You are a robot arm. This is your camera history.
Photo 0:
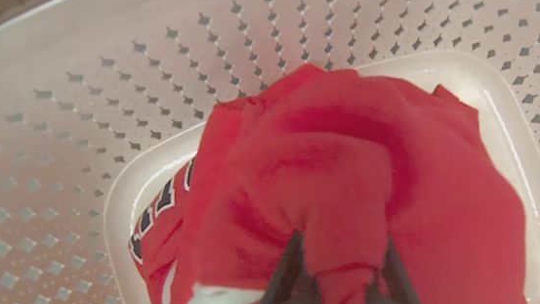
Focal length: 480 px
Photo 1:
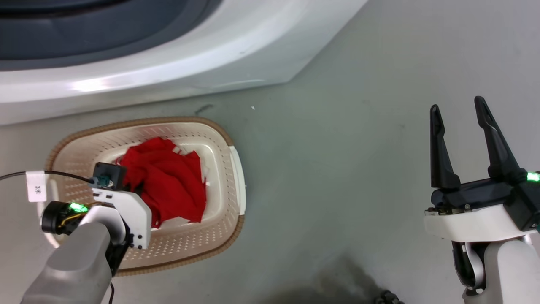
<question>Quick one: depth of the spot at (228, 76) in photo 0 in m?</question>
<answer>0.228m</answer>
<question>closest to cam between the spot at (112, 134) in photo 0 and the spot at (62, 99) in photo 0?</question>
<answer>The spot at (62, 99) in photo 0</answer>
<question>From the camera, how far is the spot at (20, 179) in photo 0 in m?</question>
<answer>0.197m</answer>
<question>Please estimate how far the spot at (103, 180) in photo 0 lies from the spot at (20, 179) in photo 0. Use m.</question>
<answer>0.048m</answer>
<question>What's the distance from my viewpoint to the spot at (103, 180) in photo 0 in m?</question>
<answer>0.242m</answer>
